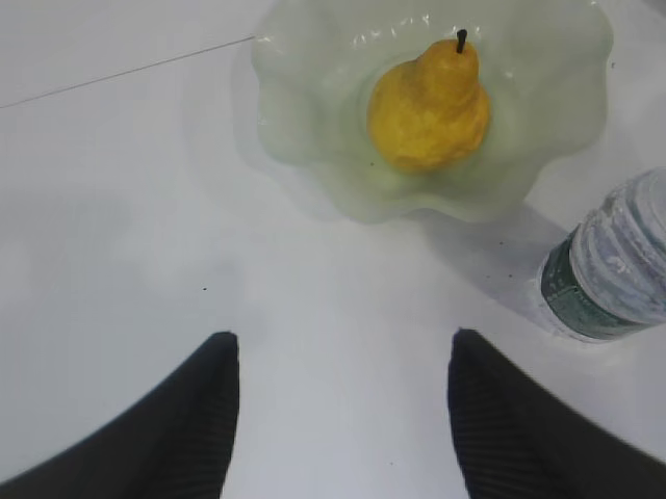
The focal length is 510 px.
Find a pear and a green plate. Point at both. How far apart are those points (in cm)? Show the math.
Pear: pixel (429, 105), depth ≈ 28.7 cm
Green plate: pixel (303, 124), depth ≈ 34.3 cm
Gap across the image ≈ 7.4 cm
Depth gap = 34.3 - 28.7 = 5.6 cm
Straight-line distance = √(gap across the image² + depth gap²) = √(7.4² + 5.6²) = 9.3 cm
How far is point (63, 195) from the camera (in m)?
0.379
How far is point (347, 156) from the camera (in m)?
0.356
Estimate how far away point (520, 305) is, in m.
0.311
